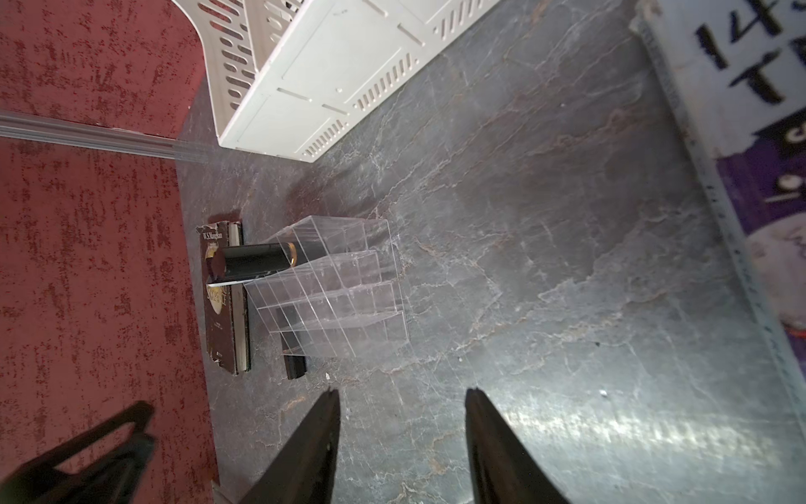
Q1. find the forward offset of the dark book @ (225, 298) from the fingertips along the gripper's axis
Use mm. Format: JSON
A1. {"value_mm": 291}

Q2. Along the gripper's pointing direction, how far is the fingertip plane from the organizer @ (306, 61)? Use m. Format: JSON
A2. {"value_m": 0.139}

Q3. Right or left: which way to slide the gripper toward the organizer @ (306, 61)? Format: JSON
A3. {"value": "left"}

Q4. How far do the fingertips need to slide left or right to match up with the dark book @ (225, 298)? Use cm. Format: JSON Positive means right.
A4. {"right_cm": -26.8}

